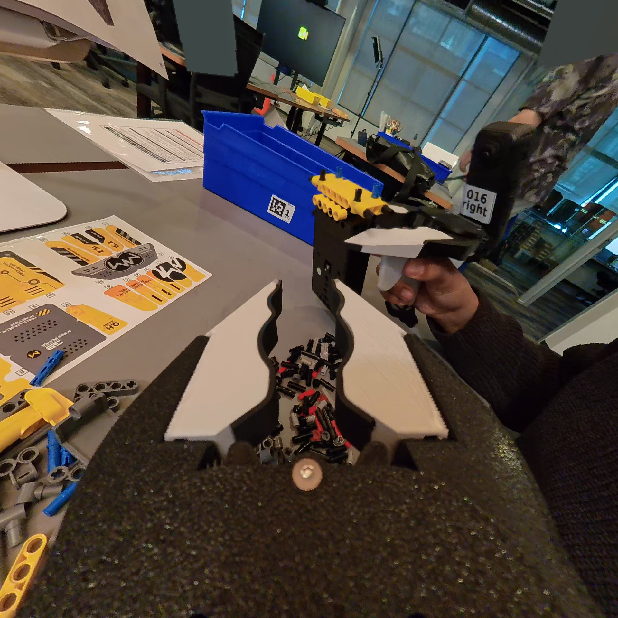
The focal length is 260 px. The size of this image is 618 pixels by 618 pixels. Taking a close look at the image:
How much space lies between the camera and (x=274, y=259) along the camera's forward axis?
0.36m

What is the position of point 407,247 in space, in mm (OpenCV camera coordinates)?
(77, -48, 203)

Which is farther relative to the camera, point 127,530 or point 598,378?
point 598,378

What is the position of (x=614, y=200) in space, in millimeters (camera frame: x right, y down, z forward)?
(4649, -1648, 3944)

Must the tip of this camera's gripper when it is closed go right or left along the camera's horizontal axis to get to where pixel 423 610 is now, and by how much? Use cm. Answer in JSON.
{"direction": "right", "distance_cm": 1.6}

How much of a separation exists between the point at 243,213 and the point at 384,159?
1299mm

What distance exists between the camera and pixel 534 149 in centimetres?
118.9

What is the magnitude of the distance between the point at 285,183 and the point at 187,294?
22.7cm

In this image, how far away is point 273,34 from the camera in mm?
4240

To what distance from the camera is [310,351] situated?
0.26 meters

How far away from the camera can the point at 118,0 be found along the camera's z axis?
0.638ft

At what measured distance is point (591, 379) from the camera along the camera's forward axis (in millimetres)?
234

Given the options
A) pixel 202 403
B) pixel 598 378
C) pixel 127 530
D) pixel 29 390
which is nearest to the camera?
pixel 127 530

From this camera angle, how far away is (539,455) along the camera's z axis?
22.8 cm

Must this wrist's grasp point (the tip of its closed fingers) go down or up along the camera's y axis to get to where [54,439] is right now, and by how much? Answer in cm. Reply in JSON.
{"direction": "down", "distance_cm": 8.3}

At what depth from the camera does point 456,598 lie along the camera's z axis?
3.8 centimetres

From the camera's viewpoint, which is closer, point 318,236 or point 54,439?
point 54,439

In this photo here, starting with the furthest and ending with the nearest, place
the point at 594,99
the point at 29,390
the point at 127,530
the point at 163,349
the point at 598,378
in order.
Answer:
the point at 594,99
the point at 598,378
the point at 163,349
the point at 29,390
the point at 127,530

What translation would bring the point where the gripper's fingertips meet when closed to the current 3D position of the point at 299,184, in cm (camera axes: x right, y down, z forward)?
(-1.3, -16.5, 22.1)

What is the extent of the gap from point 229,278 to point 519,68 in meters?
7.17

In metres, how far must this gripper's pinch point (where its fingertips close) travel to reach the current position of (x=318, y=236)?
0.10

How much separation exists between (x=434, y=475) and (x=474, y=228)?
0.26m

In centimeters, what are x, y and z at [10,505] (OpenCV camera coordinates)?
(-13.7, 9.0, 11.9)

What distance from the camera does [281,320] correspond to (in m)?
0.28

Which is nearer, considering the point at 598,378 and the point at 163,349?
the point at 163,349

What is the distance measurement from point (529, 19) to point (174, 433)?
670.2 centimetres

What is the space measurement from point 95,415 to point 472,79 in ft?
23.75
